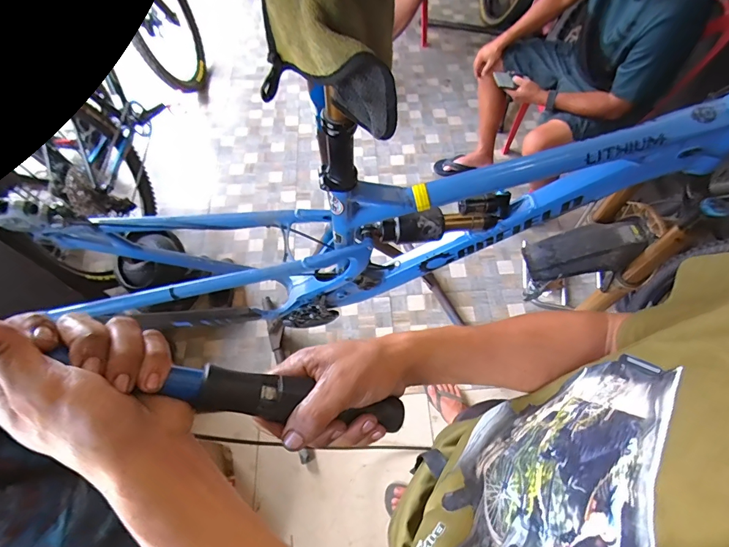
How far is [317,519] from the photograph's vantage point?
4.026 feet

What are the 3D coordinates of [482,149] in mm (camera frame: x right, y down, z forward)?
(536, -555, 1759)

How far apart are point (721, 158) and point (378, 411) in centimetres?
58.2

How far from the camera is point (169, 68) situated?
2.124 metres

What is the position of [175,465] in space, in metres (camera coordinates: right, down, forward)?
(-0.118, 0.121, 0.248)

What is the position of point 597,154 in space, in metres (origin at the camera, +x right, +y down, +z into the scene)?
(0.312, -0.158, 0.513)

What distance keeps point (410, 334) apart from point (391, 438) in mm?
1094

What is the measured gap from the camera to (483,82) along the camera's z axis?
1568mm

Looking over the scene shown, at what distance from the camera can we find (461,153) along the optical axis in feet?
6.461

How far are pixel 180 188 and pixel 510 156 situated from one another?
1.600m

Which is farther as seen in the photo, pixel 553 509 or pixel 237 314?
pixel 237 314

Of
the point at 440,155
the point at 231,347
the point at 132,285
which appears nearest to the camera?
the point at 132,285

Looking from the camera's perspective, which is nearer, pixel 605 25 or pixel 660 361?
pixel 660 361

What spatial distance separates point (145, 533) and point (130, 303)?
1.358 feet

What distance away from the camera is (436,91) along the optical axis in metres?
2.174

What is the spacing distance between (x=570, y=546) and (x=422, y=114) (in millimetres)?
2149

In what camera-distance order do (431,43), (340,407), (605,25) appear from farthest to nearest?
(431,43), (605,25), (340,407)

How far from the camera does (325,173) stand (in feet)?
1.629

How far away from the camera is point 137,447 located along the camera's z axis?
23.3cm

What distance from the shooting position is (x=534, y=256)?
0.813m

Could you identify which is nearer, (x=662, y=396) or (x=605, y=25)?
(x=662, y=396)

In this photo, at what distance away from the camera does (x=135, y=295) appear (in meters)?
0.575

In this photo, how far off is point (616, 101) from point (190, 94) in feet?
6.197
